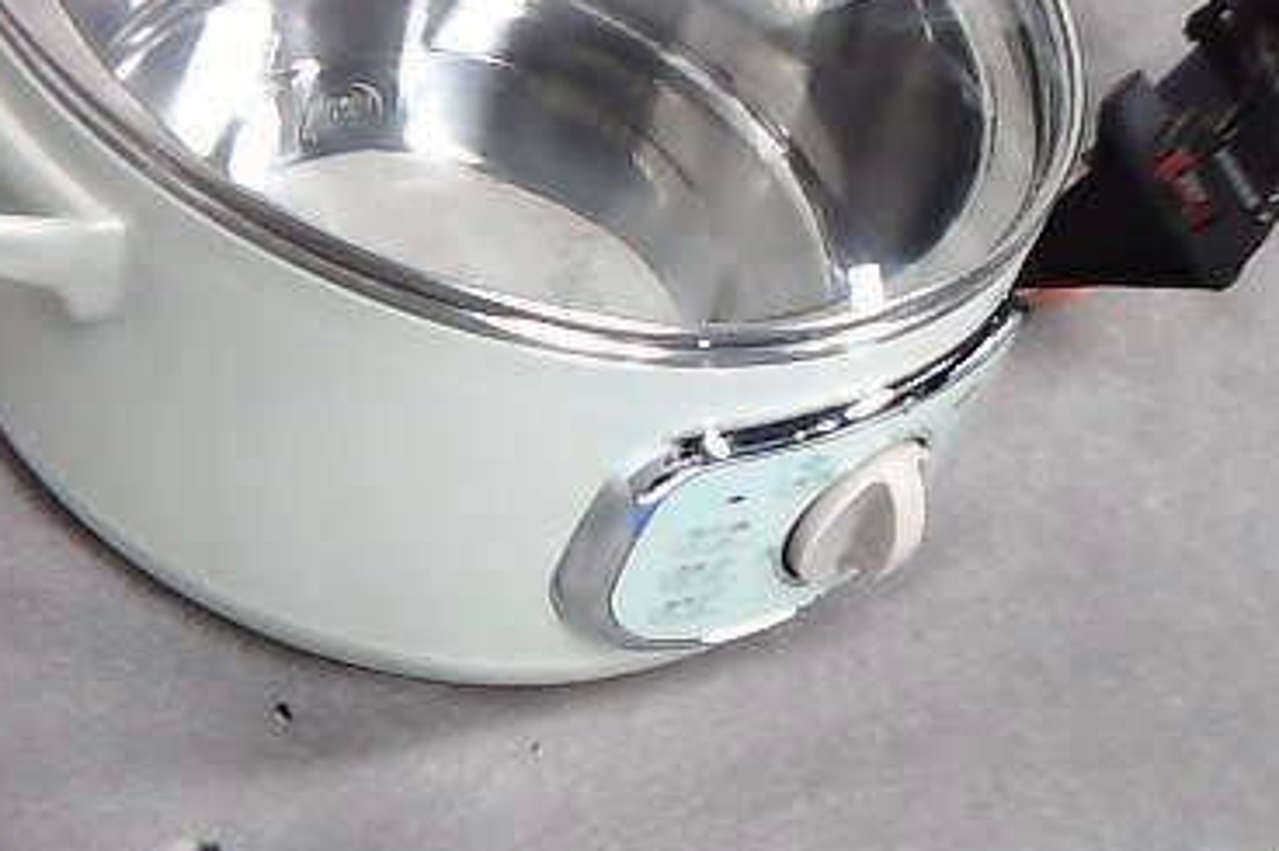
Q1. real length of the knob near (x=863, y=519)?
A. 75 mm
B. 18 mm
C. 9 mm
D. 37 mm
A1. D

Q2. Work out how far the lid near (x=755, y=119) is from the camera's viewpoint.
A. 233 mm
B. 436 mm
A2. B

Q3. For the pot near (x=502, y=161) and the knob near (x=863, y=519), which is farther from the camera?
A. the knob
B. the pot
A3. B

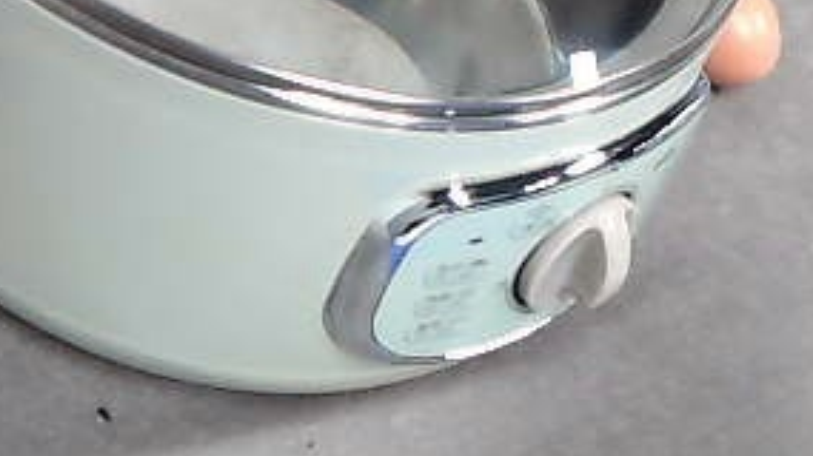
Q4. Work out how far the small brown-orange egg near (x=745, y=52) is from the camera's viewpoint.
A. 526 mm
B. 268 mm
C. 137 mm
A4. A

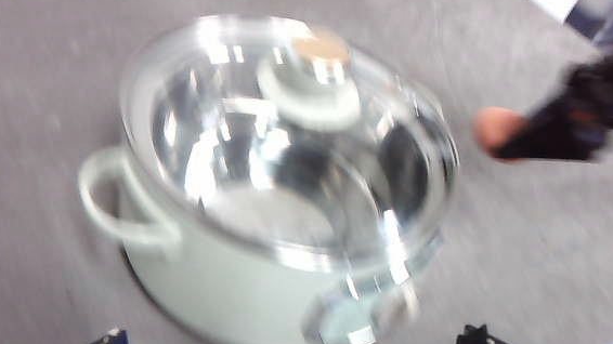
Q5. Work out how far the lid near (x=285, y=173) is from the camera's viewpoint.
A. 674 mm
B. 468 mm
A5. B

